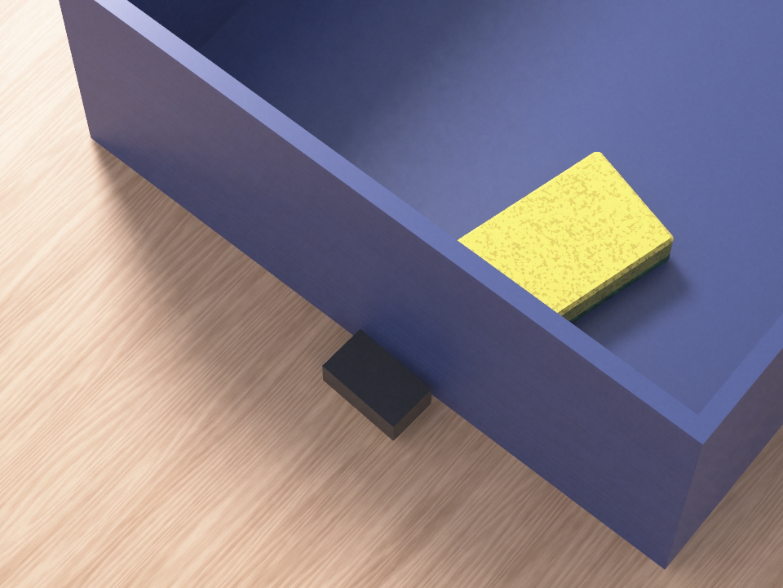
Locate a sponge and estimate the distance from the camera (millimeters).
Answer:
(575, 238), 1283 millimeters

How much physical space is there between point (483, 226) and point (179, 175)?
165 millimetres

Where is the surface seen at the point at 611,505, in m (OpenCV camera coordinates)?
(0.111, 0.107, 1.214)

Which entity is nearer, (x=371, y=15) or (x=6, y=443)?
(x=6, y=443)

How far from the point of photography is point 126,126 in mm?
1287

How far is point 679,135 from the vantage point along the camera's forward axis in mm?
1338

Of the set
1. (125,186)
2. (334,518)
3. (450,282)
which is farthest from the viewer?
(125,186)

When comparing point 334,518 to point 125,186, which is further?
point 125,186

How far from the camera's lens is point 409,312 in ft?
3.953

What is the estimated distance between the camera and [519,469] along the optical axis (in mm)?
1255

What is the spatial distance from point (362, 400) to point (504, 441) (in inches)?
3.04

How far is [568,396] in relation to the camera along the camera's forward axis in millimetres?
1144

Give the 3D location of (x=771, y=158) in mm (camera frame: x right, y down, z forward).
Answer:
(212, -75, 1332)

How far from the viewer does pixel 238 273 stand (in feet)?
4.281

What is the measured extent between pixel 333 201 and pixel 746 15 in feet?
1.091

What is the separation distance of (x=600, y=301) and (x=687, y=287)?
5.0 centimetres

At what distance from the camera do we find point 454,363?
47.83 inches

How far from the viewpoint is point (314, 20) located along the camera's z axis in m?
1.371
